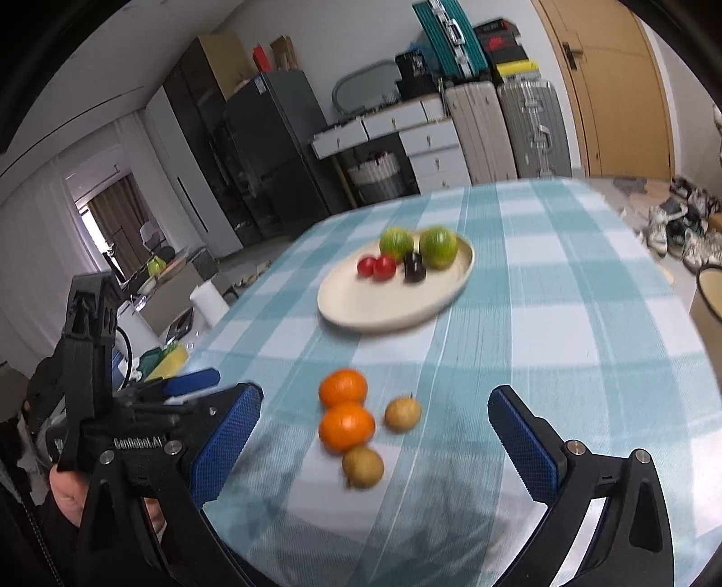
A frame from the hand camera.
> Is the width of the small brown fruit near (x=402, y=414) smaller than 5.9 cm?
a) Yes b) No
a) Yes
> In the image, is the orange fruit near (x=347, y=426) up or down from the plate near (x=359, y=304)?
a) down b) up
a) down
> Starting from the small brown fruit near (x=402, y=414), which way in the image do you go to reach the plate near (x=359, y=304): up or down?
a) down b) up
b) up
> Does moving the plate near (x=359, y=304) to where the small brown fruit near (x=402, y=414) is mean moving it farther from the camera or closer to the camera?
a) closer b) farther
a) closer
